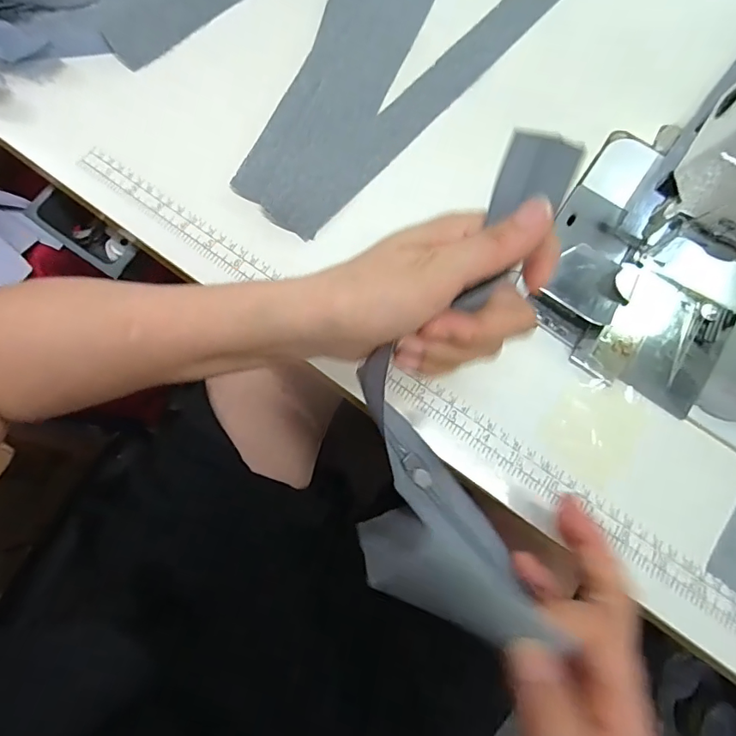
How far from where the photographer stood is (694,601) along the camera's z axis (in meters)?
0.327

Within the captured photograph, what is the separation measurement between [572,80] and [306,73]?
0.834 feet

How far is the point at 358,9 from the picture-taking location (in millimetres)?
375

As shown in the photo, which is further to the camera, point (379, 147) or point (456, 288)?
point (379, 147)

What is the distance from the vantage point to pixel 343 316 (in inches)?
8.28

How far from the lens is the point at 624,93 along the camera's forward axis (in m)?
0.426

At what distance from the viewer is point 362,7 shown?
0.376 m

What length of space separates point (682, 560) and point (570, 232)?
230 millimetres

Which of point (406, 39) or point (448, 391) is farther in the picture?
point (406, 39)

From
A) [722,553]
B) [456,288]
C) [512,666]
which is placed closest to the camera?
[456,288]

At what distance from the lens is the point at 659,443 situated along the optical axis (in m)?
0.343

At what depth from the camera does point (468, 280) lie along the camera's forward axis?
21.4 centimetres

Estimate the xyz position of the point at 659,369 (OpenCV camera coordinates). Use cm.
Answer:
(20.1, -0.1, 35.2)

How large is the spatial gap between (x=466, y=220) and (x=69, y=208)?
36.6 centimetres

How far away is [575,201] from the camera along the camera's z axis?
37.5 centimetres

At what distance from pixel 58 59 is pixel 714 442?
565mm

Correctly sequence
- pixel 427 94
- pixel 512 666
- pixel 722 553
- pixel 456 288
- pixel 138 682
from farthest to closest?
1. pixel 138 682
2. pixel 427 94
3. pixel 722 553
4. pixel 512 666
5. pixel 456 288

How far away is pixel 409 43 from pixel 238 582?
1.714 feet

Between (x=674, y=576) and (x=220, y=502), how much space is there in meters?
0.376

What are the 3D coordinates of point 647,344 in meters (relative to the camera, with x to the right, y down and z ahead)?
(0.196, -0.019, 0.356)

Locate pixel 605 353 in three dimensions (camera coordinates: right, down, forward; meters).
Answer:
(0.164, -0.012, 0.349)

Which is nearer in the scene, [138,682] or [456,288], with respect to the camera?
[456,288]

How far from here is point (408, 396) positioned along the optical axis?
1.096 feet
